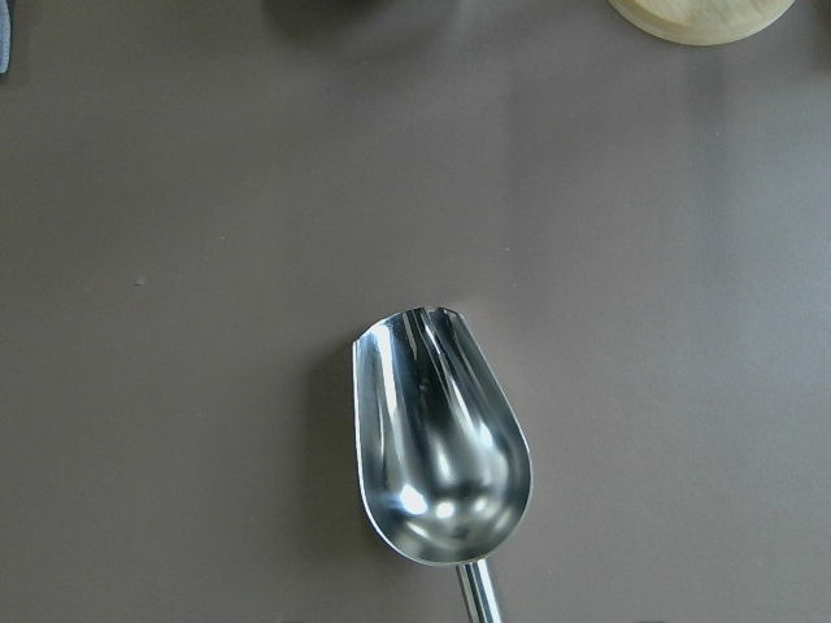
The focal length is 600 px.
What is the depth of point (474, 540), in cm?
34.4
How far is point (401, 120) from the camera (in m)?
0.391
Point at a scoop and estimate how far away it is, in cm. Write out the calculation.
Position in the image: (448, 457)
Edge pixels: (435, 308), (450, 565)
Size in the image = √((450 - 435)² + (565 - 308)²) = 257 px
Real size ≈ 14.9 cm
Depth = focal length × real size / size in the image = 600 × 14.9 / 257 = 34.8 cm
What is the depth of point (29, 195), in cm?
39.5
